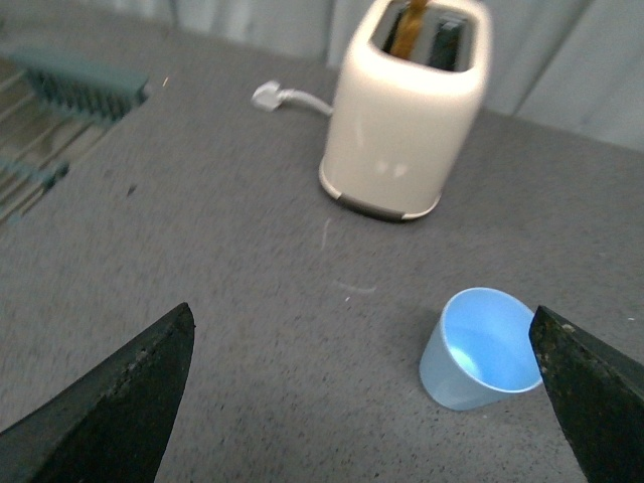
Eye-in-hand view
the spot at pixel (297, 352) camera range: 34 cm
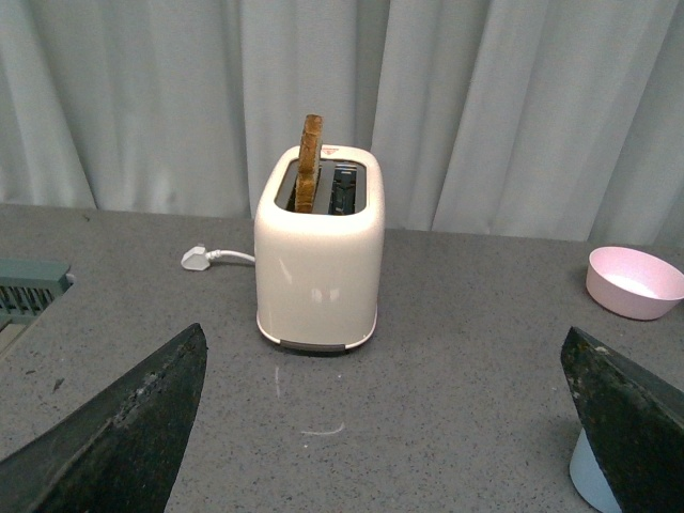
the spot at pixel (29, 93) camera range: 60 cm
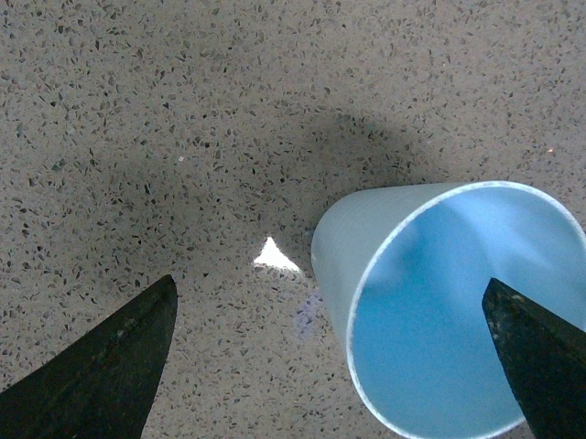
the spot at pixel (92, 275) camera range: 15 cm
